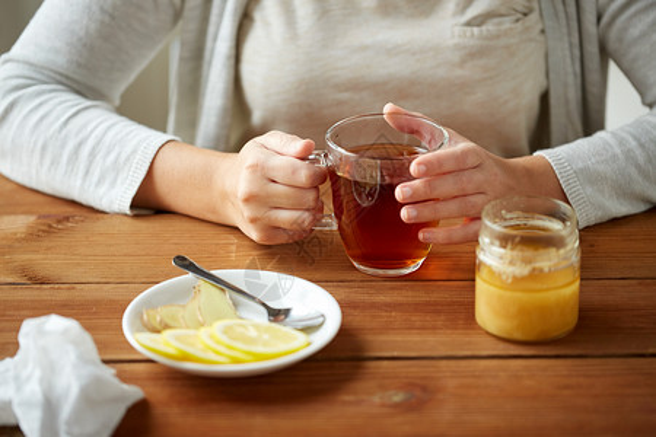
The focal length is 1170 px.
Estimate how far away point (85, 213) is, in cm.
99.8
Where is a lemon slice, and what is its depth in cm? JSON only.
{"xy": [258, 338], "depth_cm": 75.0}
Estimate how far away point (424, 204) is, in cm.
84.7
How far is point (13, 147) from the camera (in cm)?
104.3
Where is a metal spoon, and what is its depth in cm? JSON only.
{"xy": [271, 312], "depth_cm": 80.5}
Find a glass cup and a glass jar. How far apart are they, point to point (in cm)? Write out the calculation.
Glass cup: at (373, 188), depth ≈ 83.6 cm
Glass jar: at (528, 270), depth ≈ 76.2 cm
Difference across the image ≈ 11.2 cm
Depth difference = 83.6 − 76.2 = 7.4 cm
Straight-line distance = √(difference across the image² + depth difference²) = √(11.2² + 7.4²) = 13.4 cm
